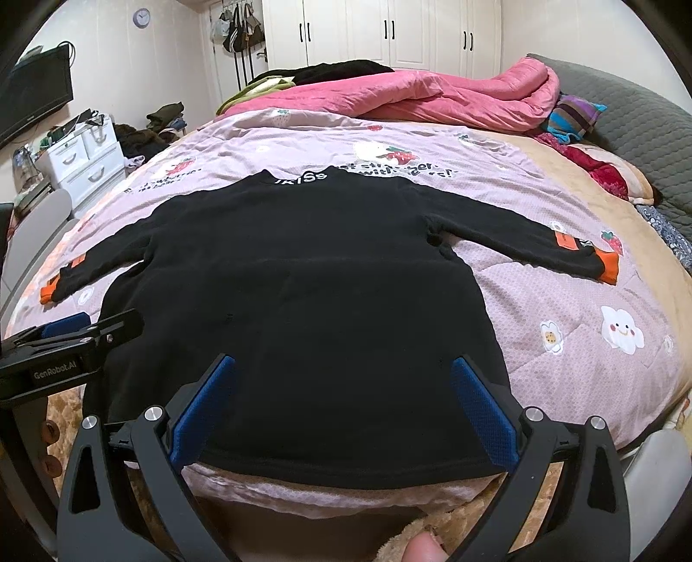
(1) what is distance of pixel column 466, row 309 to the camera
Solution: 21.2 centimetres.
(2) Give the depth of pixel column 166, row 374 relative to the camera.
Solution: 17.9 centimetres.
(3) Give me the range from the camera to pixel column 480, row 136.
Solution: 63.8 centimetres.
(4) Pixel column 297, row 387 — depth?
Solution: 18.2 centimetres.
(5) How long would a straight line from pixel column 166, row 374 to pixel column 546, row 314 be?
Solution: 35.3 centimetres.
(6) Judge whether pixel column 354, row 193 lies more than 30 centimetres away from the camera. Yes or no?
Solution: Yes.
